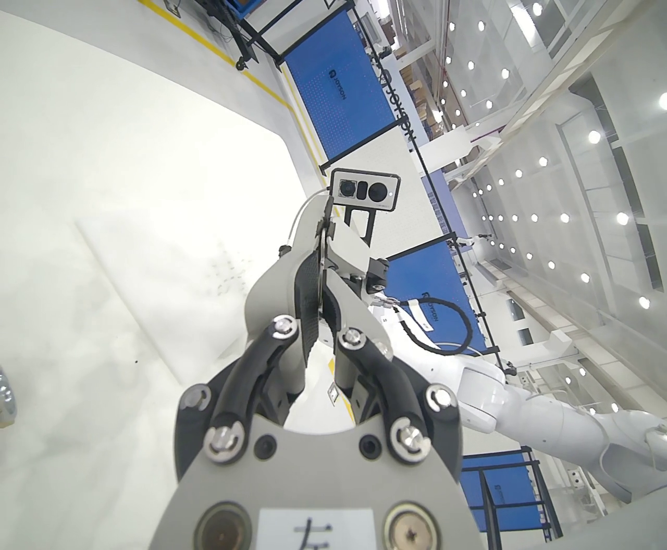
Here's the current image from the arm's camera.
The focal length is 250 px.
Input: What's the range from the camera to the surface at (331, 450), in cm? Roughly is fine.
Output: 6 centimeters
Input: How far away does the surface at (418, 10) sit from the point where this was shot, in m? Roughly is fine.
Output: 5.46 meters
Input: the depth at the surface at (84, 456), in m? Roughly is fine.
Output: 0.18 meters
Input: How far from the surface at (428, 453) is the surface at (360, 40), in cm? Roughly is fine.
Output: 362 centimeters
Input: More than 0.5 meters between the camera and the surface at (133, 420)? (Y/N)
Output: N
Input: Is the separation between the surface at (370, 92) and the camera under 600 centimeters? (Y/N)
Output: Y
